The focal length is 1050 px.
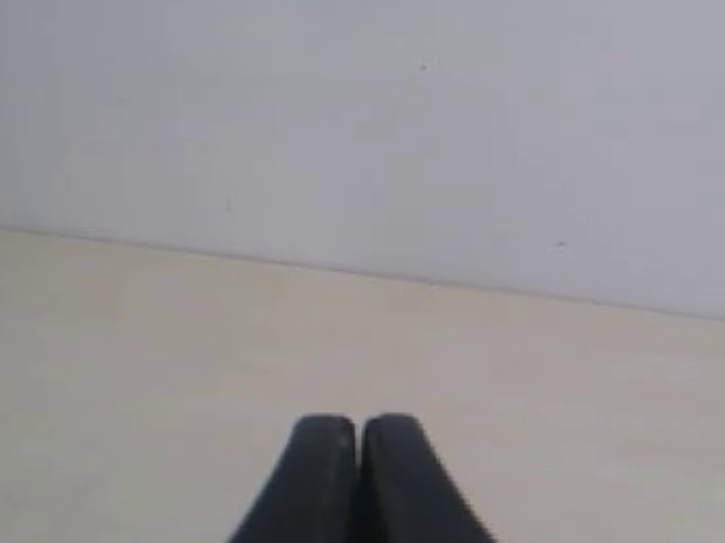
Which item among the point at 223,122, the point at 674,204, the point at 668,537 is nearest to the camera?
the point at 668,537

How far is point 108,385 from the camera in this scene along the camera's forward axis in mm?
664

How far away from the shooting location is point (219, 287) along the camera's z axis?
75.3cm

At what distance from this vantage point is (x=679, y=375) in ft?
2.121

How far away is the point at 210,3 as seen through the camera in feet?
2.209

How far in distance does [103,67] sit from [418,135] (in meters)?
0.228

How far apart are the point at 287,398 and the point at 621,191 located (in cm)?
24.4

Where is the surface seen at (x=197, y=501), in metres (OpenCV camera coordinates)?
(-0.088, 0.123, 0.575)

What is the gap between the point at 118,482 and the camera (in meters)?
0.590

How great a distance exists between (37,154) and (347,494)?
74.2 cm

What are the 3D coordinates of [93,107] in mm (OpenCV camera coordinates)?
(-194, -118, 751)

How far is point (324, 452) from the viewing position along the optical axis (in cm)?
10.6

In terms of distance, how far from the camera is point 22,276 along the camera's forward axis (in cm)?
77.8

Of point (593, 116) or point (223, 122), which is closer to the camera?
point (593, 116)

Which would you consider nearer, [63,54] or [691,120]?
[691,120]

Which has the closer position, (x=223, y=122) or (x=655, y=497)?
(x=655, y=497)

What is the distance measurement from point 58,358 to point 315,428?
60.9 cm

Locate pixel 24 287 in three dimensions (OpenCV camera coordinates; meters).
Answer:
(-0.244, 0.011, 0.764)

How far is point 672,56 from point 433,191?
17.9cm

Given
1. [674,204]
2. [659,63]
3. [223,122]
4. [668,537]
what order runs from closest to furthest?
[668,537] < [659,63] < [674,204] < [223,122]

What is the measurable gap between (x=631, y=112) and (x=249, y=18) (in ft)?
0.814

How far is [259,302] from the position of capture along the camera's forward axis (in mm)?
735

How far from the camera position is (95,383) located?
66.6 cm
